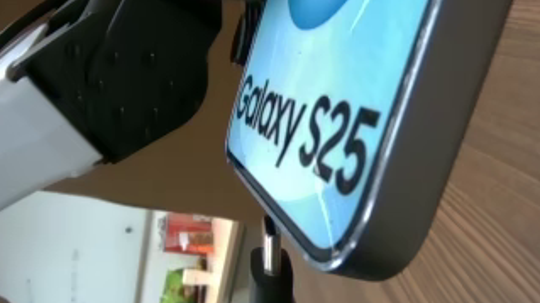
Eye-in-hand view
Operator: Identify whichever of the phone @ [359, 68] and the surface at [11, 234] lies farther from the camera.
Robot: The surface at [11, 234]
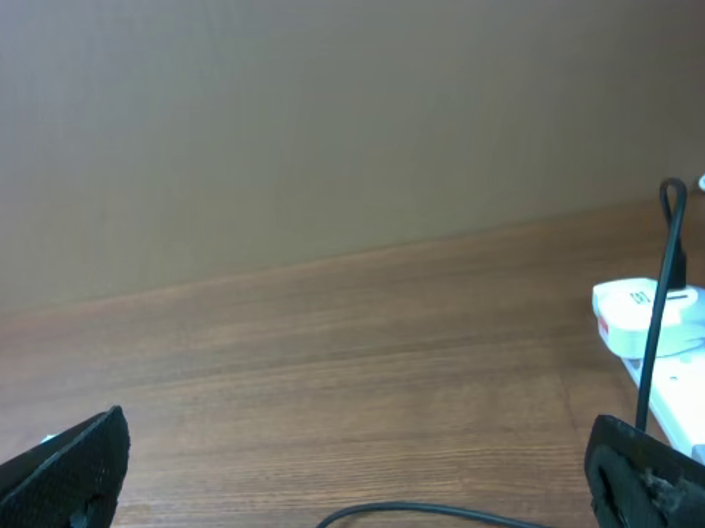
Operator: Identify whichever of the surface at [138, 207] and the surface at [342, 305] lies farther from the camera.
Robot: The surface at [138, 207]
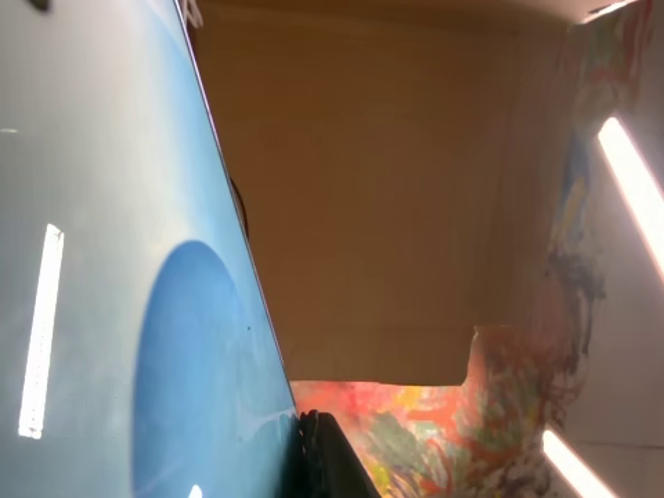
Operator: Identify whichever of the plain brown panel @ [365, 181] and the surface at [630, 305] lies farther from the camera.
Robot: The surface at [630, 305]
